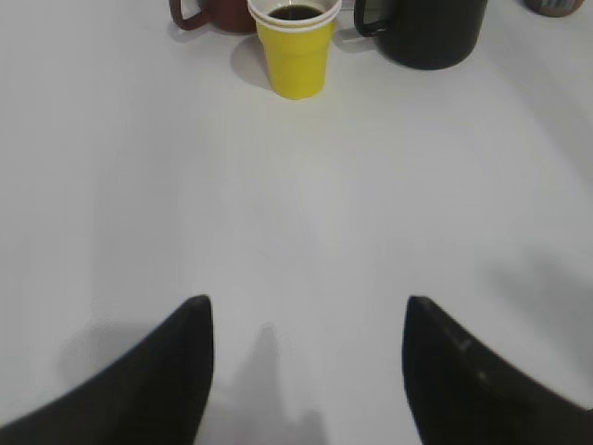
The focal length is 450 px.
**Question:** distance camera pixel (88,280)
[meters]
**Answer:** Approximately 0.302 m

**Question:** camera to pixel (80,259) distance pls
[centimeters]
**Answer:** Approximately 31.2 cm

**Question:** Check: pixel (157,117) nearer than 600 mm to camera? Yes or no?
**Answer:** Yes

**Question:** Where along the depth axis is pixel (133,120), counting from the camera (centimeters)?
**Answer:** Approximately 38.4 cm

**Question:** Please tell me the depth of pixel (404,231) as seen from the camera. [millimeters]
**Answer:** Approximately 315 mm

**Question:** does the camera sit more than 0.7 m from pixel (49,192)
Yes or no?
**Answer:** No

